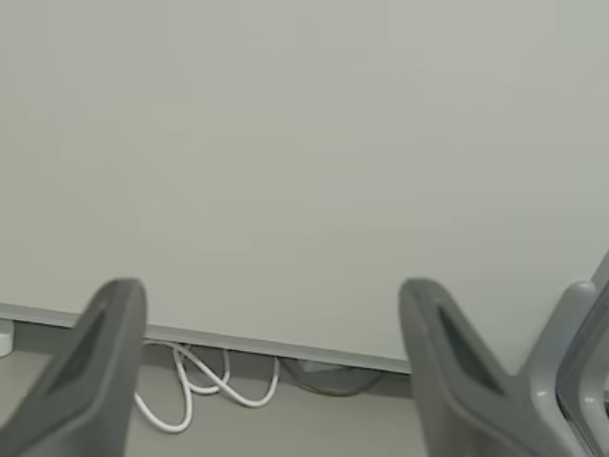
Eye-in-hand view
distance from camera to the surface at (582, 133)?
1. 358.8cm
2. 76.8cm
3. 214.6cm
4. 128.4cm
2.
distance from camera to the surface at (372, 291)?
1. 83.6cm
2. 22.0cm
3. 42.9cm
1.
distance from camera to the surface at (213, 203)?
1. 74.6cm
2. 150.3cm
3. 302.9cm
1.
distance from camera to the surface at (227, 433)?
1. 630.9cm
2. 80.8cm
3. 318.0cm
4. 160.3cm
2.
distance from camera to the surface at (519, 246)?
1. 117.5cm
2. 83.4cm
2.
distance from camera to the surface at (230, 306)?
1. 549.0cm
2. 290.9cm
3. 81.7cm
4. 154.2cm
3.
